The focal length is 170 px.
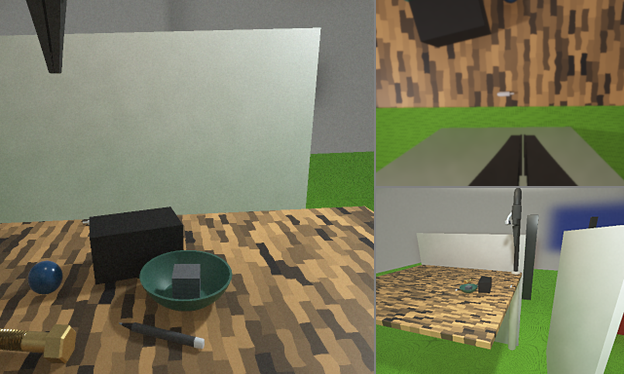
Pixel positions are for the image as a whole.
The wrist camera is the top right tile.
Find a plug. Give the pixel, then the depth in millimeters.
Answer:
(504, 93), 403 millimeters

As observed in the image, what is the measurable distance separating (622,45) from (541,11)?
0.651 ft

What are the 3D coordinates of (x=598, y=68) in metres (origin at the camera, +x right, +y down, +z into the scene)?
(0.229, -0.055, 0.383)

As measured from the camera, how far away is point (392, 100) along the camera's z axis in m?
0.446

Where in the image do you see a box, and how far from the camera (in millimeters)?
[450, 17], 338 millimeters

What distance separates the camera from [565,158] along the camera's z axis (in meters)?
0.792

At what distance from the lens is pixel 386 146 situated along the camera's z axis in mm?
1456

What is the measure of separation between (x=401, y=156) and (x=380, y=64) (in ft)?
2.129

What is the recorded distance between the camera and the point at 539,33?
39.1cm

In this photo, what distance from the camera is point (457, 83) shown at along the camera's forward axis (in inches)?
16.69

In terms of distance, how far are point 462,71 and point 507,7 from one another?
0.569ft

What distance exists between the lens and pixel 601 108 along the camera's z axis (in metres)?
1.236

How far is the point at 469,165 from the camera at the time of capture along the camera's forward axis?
78.2cm

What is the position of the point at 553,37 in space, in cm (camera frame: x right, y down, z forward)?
(12.2, -12.6, 38.8)

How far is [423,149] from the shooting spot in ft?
3.241
